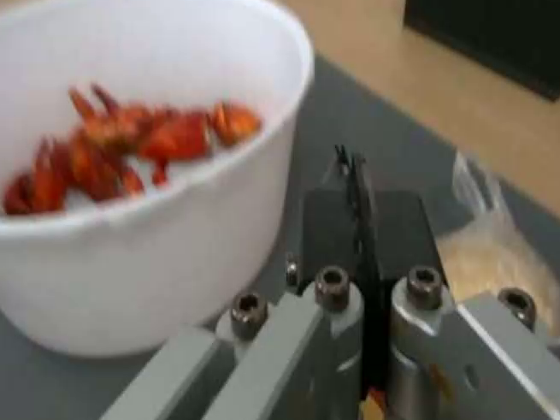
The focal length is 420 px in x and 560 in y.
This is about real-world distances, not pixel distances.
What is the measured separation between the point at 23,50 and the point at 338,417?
303 mm

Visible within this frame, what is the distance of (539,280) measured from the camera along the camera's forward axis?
0.186 meters

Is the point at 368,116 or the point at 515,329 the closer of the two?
the point at 515,329

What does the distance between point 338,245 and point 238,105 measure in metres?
0.231

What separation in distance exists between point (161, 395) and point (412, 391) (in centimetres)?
5.2

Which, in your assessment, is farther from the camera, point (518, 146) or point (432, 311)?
point (518, 146)

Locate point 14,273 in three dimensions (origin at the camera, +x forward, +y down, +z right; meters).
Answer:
(0.181, 0.019, -0.108)

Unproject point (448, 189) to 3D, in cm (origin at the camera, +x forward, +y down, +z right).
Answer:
(30.7, -1.2, 12.8)

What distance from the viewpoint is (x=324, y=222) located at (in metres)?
0.108

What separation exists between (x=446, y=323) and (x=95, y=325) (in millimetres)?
174

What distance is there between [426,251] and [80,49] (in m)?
0.307

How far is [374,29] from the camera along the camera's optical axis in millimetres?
502

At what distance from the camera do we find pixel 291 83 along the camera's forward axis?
261 mm

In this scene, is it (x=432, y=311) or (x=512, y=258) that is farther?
(x=512, y=258)

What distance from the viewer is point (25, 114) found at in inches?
11.93

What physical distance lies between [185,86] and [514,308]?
0.303 m

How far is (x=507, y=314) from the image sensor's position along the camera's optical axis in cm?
7.3

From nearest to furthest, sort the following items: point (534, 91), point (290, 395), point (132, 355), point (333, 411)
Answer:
1. point (290, 395)
2. point (333, 411)
3. point (132, 355)
4. point (534, 91)

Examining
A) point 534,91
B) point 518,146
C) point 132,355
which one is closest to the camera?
point 132,355

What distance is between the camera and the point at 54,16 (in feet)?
1.006

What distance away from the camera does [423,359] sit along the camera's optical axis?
0.280 ft

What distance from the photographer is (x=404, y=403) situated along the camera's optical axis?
0.092 metres

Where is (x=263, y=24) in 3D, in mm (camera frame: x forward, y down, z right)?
(293, -99, -11)
